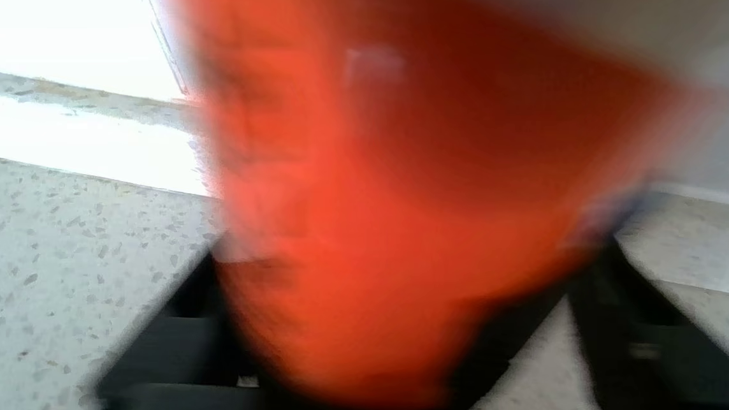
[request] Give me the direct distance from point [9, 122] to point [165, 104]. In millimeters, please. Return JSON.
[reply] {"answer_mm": 75}
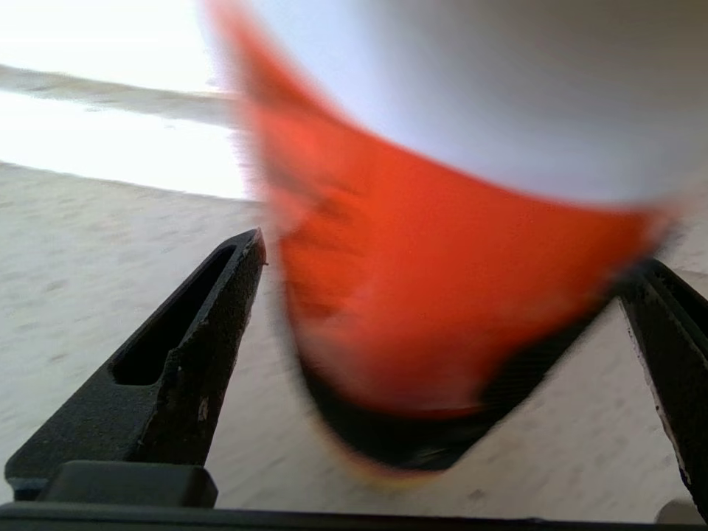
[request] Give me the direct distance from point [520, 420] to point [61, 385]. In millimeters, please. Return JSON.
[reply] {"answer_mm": 159}
